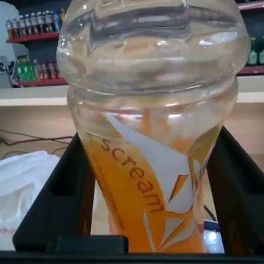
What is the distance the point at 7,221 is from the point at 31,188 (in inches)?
3.07

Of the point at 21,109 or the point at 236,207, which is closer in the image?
the point at 236,207

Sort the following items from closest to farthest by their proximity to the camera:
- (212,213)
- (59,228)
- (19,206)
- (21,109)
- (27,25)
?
1. (59,228)
2. (212,213)
3. (19,206)
4. (21,109)
5. (27,25)

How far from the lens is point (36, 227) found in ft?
0.228

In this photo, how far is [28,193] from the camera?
48.8 centimetres

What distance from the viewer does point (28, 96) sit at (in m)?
0.610

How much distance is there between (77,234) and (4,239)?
1.353 feet

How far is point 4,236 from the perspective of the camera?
40.5 centimetres

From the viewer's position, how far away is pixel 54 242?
0.063 metres

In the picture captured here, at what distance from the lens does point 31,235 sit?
0.220 ft

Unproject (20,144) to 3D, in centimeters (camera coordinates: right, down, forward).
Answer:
(-35.7, 3.9, 77.3)

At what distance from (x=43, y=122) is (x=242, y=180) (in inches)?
28.33

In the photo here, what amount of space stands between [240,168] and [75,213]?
0.061 meters

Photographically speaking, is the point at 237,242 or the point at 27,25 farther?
the point at 27,25

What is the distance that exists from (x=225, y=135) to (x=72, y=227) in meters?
0.072

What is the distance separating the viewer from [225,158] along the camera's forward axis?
93 millimetres

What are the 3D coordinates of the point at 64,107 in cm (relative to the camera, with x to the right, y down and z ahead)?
(-19.1, -6.9, 68.2)

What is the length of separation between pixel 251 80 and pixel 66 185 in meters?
0.479

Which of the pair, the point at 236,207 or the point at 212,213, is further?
the point at 212,213

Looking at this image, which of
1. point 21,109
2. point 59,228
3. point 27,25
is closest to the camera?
point 59,228

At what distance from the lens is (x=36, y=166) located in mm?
493

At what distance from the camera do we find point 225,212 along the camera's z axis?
8.8 cm

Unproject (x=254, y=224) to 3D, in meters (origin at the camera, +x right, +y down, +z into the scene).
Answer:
(0.035, 0.026, 0.067)
